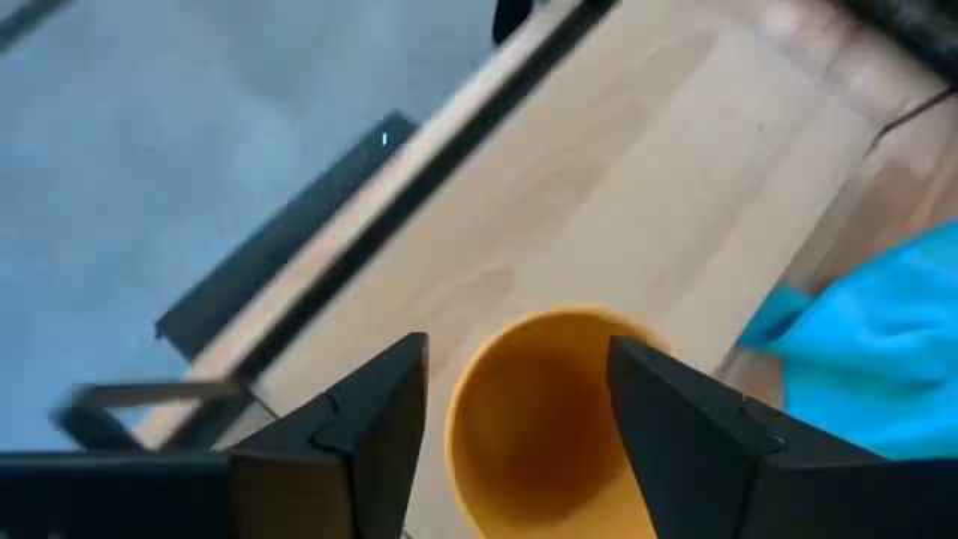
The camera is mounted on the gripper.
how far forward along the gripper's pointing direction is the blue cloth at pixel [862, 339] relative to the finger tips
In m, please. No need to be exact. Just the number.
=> 0.19
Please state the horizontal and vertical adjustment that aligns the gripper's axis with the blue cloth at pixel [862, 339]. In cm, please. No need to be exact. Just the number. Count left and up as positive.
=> (-25, -10)
